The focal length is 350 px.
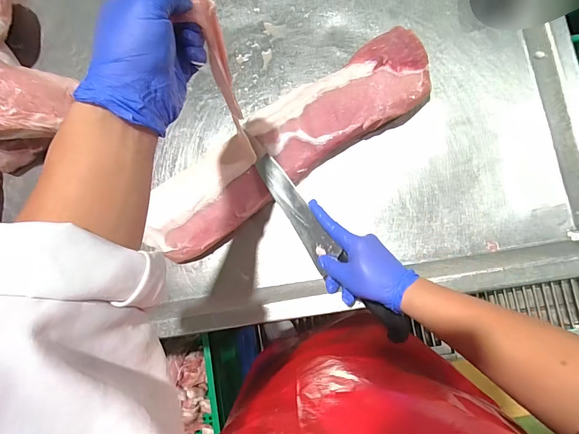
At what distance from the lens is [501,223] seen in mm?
506

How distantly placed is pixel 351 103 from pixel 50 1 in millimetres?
617

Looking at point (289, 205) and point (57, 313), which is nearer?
point (57, 313)

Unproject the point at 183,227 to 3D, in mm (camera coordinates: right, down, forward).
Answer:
(-156, 15, 520)

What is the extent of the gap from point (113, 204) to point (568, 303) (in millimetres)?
1568

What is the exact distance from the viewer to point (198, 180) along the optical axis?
512 mm

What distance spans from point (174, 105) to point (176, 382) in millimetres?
966

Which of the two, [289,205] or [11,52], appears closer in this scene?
[289,205]

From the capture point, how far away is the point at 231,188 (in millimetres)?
512

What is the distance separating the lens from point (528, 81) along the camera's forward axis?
51.7 cm

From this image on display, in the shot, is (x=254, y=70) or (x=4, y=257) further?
(x=254, y=70)

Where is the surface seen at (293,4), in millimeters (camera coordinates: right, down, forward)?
(6, -354, 590)

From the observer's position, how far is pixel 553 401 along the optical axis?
0.315 metres

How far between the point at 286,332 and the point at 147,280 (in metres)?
1.101

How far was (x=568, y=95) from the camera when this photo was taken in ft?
1.616

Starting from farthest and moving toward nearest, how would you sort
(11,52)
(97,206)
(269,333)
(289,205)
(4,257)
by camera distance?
(269,333) → (11,52) → (289,205) → (97,206) → (4,257)

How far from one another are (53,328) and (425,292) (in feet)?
1.160

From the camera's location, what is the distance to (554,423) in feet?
1.053

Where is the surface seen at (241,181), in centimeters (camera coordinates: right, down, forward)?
(-7.0, -5.2, 51.3)

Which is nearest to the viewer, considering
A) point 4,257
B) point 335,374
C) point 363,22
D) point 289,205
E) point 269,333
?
point 4,257

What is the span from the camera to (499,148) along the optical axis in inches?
20.31

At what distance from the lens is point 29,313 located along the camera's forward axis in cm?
19.4

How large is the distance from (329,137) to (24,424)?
1.435 feet
